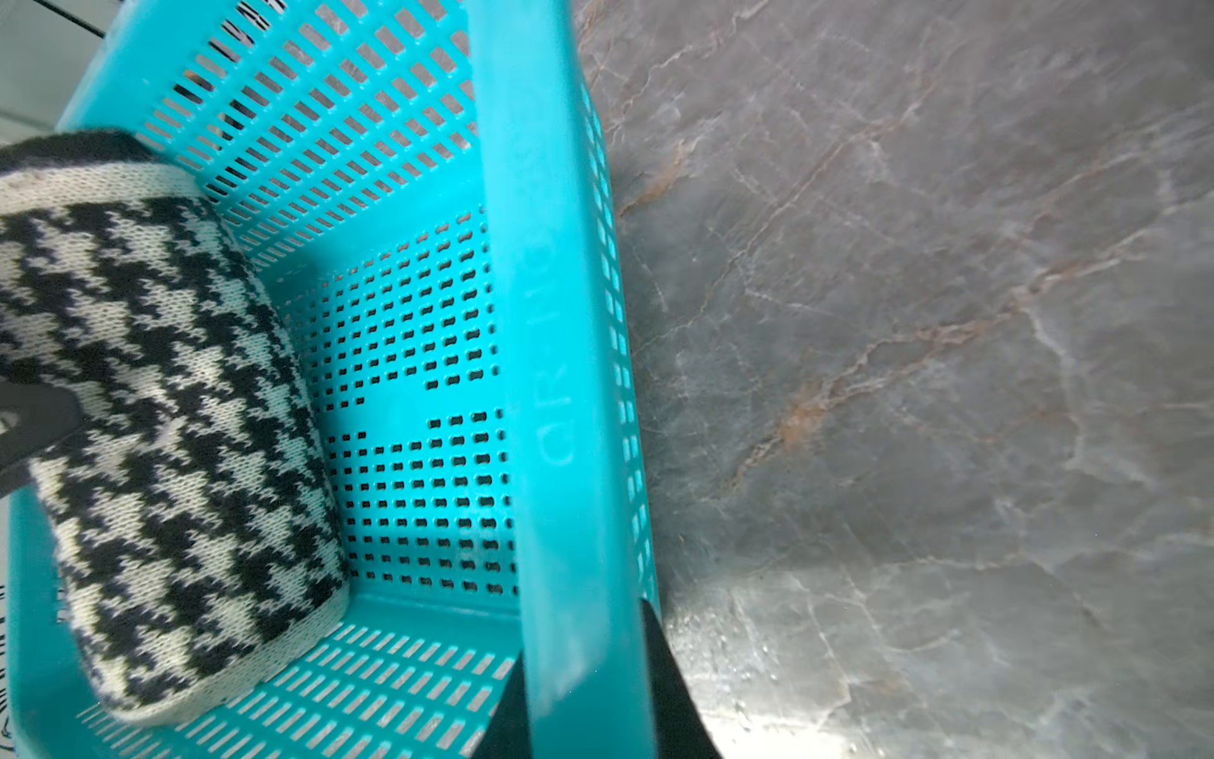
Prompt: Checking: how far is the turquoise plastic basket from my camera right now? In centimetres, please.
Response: 18.9 centimeters

